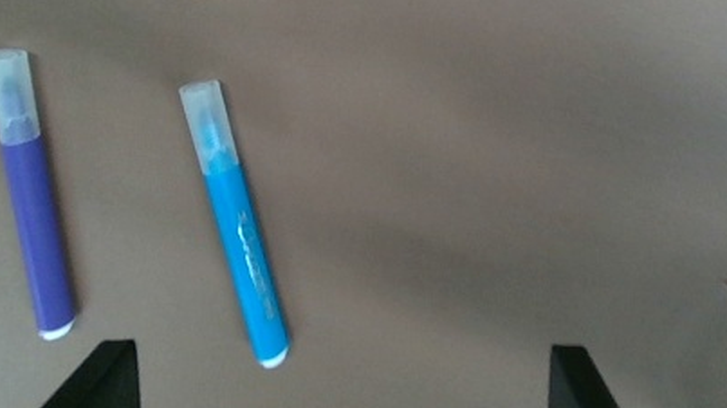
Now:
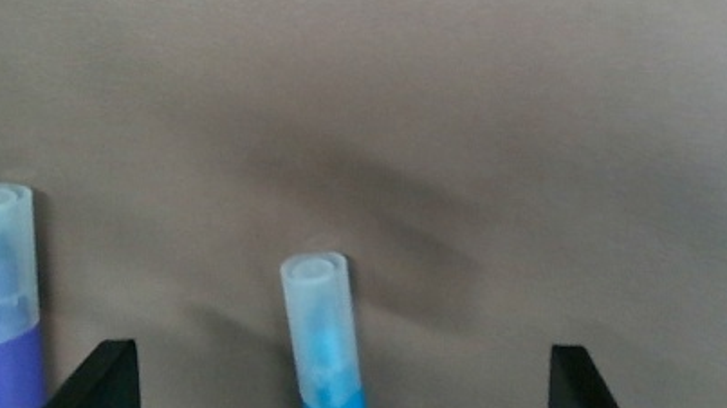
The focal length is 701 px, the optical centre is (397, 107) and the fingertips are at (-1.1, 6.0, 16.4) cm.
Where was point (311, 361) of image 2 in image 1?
[202, 145]
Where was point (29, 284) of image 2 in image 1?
[32, 110]
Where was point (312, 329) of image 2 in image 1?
[201, 124]
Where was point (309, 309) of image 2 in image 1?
[197, 112]
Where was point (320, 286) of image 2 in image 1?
[200, 96]
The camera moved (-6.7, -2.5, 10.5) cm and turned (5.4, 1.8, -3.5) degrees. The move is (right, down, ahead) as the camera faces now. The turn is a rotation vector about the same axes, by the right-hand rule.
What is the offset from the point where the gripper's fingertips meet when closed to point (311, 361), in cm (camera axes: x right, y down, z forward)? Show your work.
Same point in image 1: (202, 145)
Lens distortion: small
Corrected for the turn = (202, 145) rotated by (-5.4, -1.8, 3.5) degrees = (172, 199)
Disparity in y = 199 - 361 = -162 px
Pixels from centre = 199 - 107 = 92 px
Depth = (focal length · move down - pixels from centre · move ahead) / disparity = (701 · (-2.5) - 92 · 10.5) / (-162) = (-1752.5 - 966) / (-162) = -2718.5 / (-162) = 16.8 cm
Right of the camera = (x - centre x) · depth / focal length = (311 - 397) · 16.8 / 701 = -2.1 cm
Down from the camera = (y - centre y) · depth / focal length = (361 - 107) · 16.8 / 701 = 6.1 cm
Offset = (right, down, depth) - fingertips = (-2.1, 6.1, 16.8) - (-1.1, 6.0, 16.4) = (-1.0, 0.1, 0.4) cm
Would the fingertips close on that exact spot? yes
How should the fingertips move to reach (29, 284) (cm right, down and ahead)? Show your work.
Same point in image 1: (32, 110)
Lens distortion: small
Corrected for the turn = (32, 110) rotated by (-5.4, -1.8, 3.5) degrees = (1, 153)
Disparity in y = 153 - 284 = -131 px
Pixels from centre = 153 - 107 = 46 px
Depth = (focal length · move down - pixels from centre · move ahead) / disparity = (701 · (-2.5) - 46 · 10.5) / (-131) = (-1752.5 - 483) / (-131) = -2235.5 / (-131) = 17.1 cm
Right of the camera = (x - centre x) · depth / focal length = (29 - 397) · 17.1 / 701 = -9.0 cm
Down from the camera = (y - centre y) · depth / focal length = (284 - 107) · 17.1 / 701 = 4.3 cm
Offset = (right, down, depth) - fingertips = (-9.0, 4.3, 17.1) - (-1.1, 6.0, 16.4) = (-7.9, -1.7, 0.7) cm
Would the fingertips close on that exact spot? no
